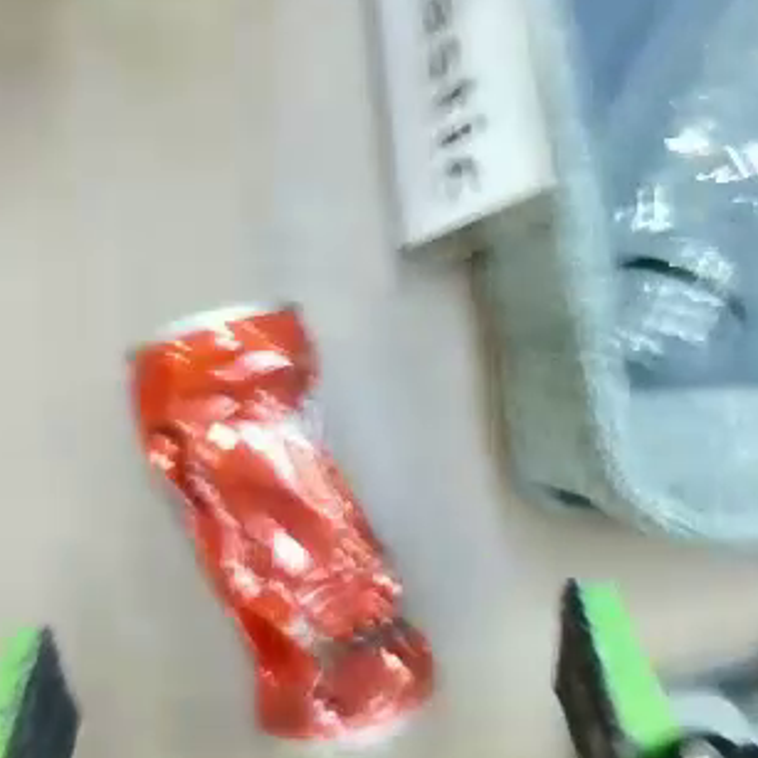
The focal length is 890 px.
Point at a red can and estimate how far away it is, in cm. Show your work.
Location: (220, 386)
Opposite edges: (196, 316), (360, 738)
Size in pixels = √((360 - 196)² + (738 - 316)²) = 453 px
Real size ≈ 11.5 cm
Depth = focal length × real size / size in pixels = 890 × 11.5 / 453 = 22.6 cm
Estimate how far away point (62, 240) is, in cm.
27.5
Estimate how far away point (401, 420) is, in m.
0.273
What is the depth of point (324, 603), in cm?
22.7
